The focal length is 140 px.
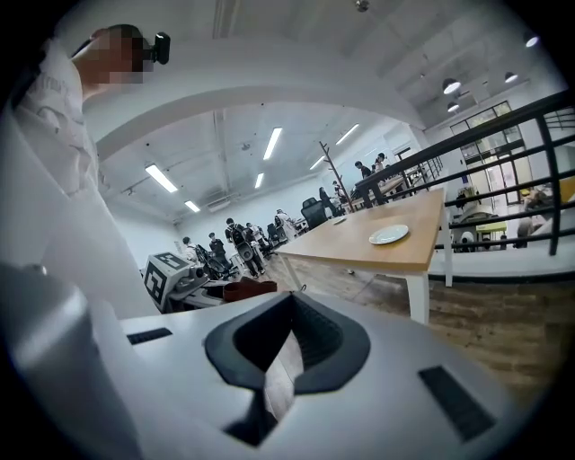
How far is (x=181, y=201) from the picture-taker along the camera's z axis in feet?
12.895

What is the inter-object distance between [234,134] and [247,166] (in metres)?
1.547

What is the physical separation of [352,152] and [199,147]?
517.4 cm

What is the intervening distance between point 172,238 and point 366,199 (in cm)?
585.1

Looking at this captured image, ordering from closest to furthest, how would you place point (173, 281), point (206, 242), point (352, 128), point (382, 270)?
point (173, 281), point (382, 270), point (352, 128), point (206, 242)

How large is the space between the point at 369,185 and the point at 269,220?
14.123ft

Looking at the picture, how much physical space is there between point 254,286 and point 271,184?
17.945 ft

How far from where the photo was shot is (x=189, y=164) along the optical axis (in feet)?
9.014

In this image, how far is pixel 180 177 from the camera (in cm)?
292.5

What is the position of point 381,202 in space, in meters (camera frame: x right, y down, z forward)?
(0.849, -0.242, 1.109)

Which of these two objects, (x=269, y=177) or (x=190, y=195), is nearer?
(x=190, y=195)

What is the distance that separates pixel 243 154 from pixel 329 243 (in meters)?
4.012

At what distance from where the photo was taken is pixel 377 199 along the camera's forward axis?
1118 millimetres

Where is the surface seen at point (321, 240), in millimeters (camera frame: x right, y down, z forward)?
(209, 77, 886)

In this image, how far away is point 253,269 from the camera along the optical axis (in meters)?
3.456

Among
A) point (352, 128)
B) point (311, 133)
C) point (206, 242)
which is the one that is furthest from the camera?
point (206, 242)

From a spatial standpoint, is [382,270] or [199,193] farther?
[199,193]

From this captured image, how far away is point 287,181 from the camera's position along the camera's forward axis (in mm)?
5372

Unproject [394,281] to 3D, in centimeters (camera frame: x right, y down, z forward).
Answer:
(103.5, 52.2, 109.2)

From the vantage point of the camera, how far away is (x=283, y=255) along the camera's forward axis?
3.691 ft

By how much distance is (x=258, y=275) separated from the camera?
3380mm

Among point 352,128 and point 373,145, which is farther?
point 373,145

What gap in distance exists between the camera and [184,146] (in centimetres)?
220.2
